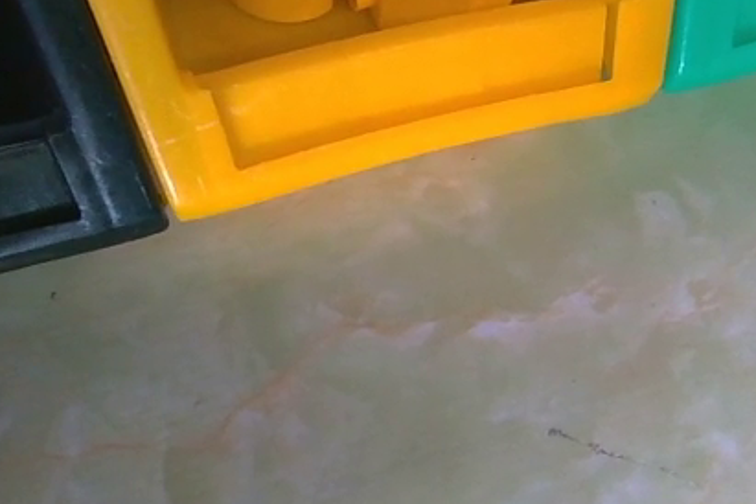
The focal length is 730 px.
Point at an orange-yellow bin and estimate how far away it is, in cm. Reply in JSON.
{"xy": [254, 109], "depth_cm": 14.5}
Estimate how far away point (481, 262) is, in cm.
19.4
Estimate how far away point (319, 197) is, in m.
0.190
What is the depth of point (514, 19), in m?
0.157
